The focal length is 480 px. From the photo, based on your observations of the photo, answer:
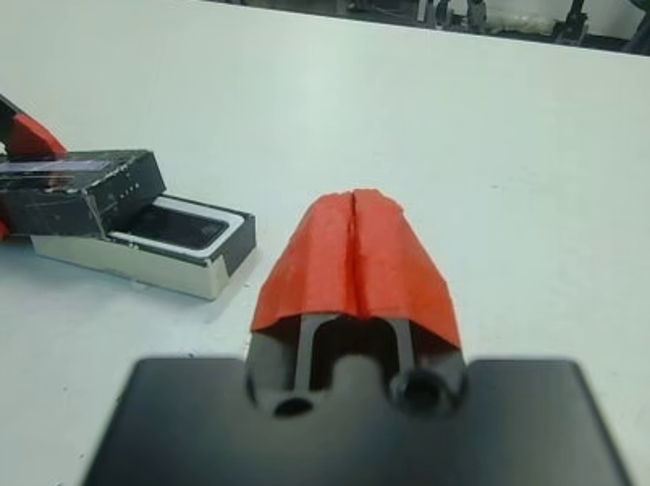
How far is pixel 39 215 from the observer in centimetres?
24.4

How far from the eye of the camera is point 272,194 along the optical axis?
31.8 centimetres

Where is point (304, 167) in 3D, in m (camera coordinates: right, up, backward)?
(-0.014, 0.055, -0.348)

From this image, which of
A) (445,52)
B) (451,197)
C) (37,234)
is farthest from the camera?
(445,52)

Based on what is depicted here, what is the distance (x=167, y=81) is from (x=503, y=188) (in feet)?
1.121

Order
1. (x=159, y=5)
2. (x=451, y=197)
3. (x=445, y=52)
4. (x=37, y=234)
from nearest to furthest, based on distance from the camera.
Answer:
(x=37, y=234) < (x=451, y=197) < (x=445, y=52) < (x=159, y=5)

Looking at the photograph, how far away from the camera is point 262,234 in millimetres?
282

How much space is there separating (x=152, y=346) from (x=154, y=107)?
28.2 cm

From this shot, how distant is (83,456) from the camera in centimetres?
17.6

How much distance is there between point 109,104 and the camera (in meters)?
0.434

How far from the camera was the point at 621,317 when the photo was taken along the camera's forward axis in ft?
0.755

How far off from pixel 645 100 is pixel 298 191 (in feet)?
1.242

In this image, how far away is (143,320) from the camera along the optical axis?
0.747 ft

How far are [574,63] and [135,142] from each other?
49.3cm

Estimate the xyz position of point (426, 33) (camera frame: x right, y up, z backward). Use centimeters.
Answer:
(13.7, 28.5, -65.0)

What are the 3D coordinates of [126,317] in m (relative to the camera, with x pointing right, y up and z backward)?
(-0.092, -0.035, -0.229)

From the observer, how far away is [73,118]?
40.9cm

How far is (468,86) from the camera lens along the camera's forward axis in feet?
1.598

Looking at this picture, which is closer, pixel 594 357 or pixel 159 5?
pixel 594 357

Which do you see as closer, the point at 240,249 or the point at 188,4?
the point at 240,249

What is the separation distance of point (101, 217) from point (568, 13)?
346.7cm

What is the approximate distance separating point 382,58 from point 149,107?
0.269m

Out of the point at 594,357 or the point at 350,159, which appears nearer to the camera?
the point at 594,357
